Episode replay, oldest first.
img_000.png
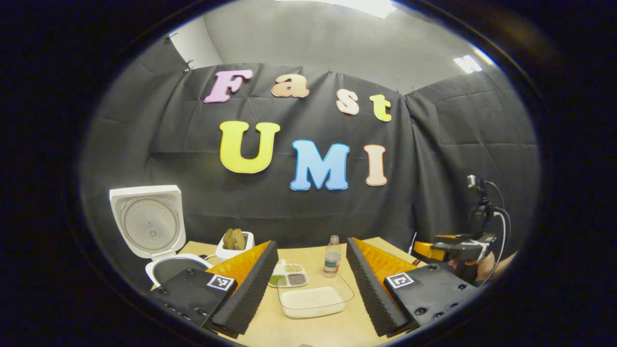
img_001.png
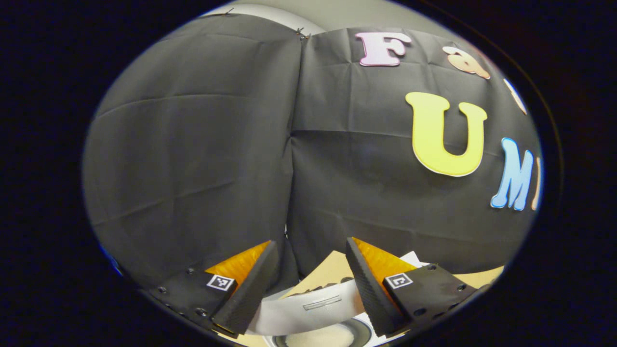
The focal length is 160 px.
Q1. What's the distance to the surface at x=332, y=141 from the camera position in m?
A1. 0.629 metres

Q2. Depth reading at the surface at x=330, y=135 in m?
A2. 0.630 metres

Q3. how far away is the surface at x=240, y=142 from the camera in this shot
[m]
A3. 0.548 metres

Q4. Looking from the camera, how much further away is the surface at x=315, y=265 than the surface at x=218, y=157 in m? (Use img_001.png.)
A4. 0.285 metres

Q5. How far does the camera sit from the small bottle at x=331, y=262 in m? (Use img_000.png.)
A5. 0.504 metres

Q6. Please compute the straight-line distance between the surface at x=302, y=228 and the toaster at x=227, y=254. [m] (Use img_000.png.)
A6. 0.523 metres

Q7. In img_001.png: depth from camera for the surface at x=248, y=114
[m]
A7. 0.541 metres

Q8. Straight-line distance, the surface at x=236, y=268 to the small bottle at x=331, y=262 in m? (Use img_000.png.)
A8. 0.537 metres

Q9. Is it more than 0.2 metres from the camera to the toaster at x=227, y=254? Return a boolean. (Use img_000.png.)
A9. true

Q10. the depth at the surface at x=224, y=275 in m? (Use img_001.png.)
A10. 0.071 metres

